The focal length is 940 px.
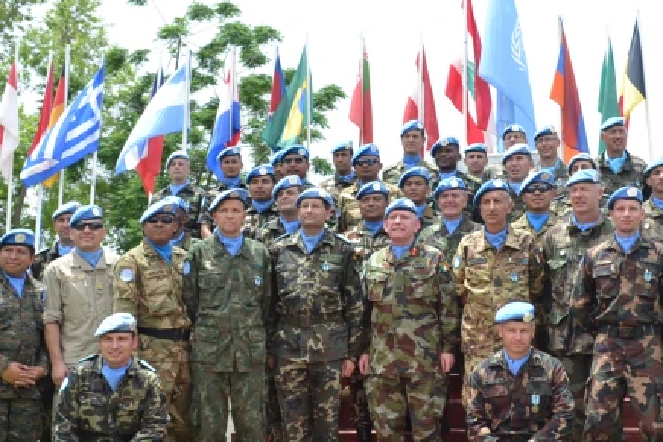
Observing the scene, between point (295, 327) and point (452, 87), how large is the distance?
8.59 m

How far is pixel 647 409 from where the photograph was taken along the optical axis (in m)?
5.95

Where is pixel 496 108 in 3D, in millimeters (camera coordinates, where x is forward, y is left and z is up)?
(13613, -2412, 1644)

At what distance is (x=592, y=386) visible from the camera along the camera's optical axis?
6.14 metres

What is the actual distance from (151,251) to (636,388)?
3585 mm

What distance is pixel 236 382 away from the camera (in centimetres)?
677

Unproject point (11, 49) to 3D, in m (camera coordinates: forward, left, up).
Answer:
(30.70, 10.13, 5.45)

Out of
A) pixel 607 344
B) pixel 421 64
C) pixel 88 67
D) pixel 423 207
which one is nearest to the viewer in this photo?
pixel 607 344

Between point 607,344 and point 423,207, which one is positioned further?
point 423,207

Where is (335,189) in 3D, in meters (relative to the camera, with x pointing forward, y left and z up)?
(10.03, -0.05, 0.34)

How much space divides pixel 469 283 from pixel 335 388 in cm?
124

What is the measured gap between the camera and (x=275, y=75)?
14.9 metres

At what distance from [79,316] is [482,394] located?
3002 millimetres

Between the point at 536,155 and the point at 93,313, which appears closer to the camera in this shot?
the point at 93,313

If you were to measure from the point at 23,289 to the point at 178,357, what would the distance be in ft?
4.12

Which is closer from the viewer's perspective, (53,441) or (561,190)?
(53,441)

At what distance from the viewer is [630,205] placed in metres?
6.29

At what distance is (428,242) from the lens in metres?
7.57

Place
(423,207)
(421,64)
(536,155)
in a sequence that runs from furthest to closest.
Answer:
1. (421,64)
2. (536,155)
3. (423,207)

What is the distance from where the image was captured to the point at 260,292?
701 cm

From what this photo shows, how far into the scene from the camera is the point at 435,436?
6603 millimetres

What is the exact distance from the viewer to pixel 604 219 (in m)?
6.98

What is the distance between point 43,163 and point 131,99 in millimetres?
14628
